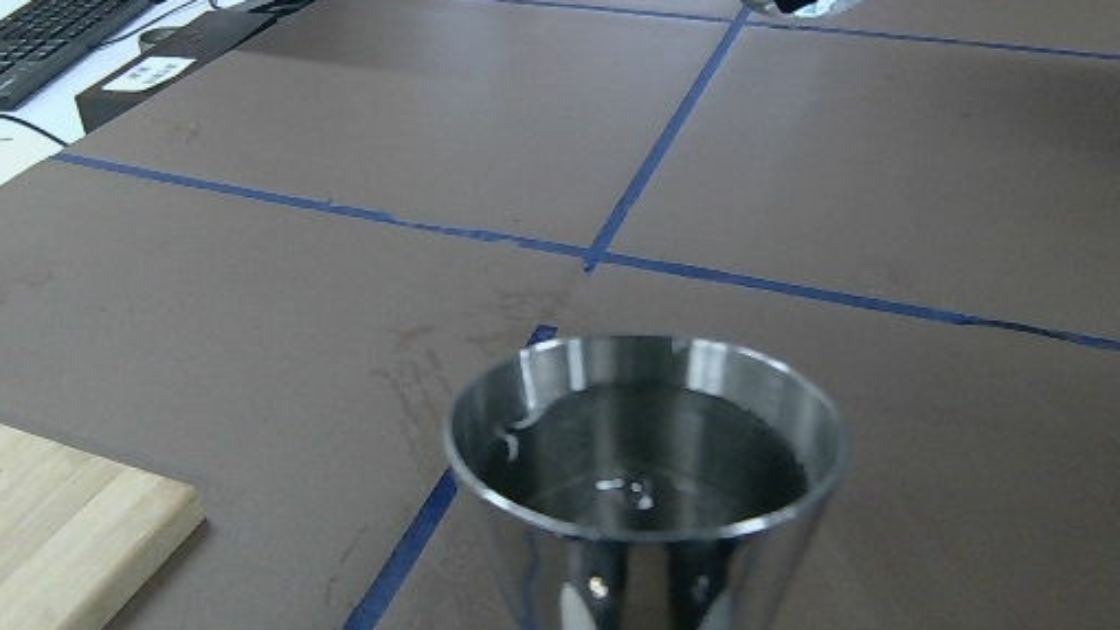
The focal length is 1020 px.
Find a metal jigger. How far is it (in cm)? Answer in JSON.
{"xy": [648, 477], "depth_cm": 19.8}
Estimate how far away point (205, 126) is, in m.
0.743
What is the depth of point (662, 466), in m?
0.199
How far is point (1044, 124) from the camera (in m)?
0.711
